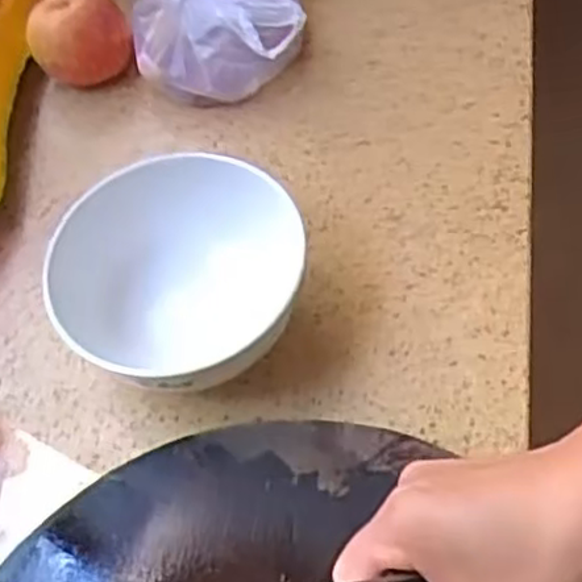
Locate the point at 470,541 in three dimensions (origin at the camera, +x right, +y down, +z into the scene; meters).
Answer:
(0.065, 0.091, 0.315)

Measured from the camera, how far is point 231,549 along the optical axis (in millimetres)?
465

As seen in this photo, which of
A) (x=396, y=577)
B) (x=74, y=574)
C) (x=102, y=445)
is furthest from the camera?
(x=102, y=445)

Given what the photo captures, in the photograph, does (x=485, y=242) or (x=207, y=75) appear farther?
(x=207, y=75)

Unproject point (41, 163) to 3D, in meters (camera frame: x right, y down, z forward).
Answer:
(-0.196, -0.100, 0.691)

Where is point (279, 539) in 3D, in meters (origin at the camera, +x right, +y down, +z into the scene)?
(-0.006, 0.132, 0.464)

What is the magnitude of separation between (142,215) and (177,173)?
0.113 ft

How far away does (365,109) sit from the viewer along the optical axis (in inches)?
26.81

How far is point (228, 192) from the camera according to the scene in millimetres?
551

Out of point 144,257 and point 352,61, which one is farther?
point 352,61

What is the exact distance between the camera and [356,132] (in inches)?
26.36

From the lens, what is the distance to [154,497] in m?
0.49

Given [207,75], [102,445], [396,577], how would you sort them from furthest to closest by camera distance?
[207,75] > [102,445] > [396,577]

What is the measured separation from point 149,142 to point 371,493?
13.82 inches

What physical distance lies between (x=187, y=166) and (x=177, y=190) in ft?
0.05

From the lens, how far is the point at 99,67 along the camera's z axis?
68.7cm

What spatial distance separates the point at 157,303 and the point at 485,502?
0.31 metres

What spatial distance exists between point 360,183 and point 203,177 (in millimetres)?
142

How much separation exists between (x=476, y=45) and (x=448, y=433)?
347 mm

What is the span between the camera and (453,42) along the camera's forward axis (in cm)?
71.4

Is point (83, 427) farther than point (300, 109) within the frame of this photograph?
No

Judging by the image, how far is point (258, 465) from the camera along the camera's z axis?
0.49 meters

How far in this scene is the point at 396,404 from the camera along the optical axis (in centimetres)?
54.4
